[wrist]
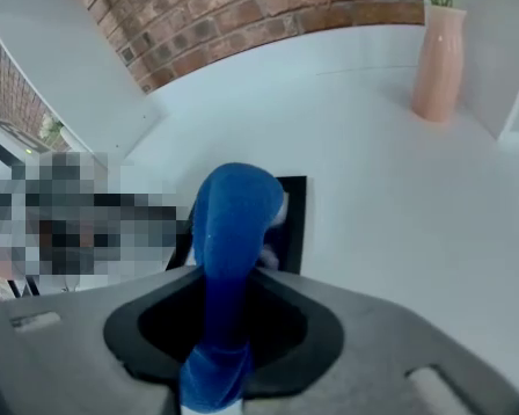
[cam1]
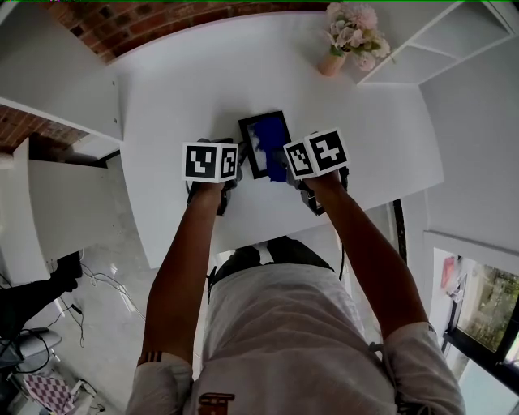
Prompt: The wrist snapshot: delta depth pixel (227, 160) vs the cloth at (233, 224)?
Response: About 120 millimeters.

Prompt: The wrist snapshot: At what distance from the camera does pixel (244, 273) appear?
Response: About 101 millimeters.

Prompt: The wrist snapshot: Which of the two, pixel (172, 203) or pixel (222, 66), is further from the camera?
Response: Pixel (222, 66).

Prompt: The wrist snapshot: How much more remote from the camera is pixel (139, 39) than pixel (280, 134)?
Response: About 56 millimeters.

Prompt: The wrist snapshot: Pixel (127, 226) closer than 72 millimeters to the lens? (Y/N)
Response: N.

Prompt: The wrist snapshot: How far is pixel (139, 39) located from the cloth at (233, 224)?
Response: About 594 millimeters.

